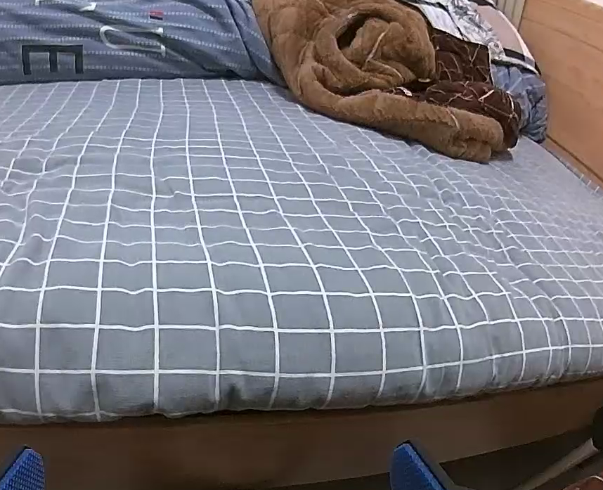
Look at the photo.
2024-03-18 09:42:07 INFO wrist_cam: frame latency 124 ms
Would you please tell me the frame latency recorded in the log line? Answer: The recorded frame latency is 124 ms.
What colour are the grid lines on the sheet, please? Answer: White
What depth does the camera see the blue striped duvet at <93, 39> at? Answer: about 86.7 cm
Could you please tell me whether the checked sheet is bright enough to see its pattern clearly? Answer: Yes, it's clearly visible
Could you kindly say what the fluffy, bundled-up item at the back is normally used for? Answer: Keeping someone warm
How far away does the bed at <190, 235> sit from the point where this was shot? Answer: about 42.9 cm
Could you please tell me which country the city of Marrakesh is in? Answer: Marrakesh is in Morocco.
